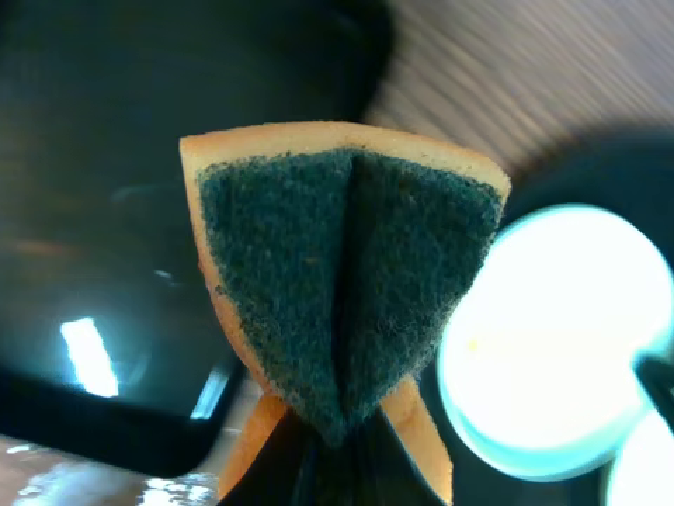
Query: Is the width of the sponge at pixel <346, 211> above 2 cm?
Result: yes
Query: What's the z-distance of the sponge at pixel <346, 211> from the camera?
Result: 2.9 in
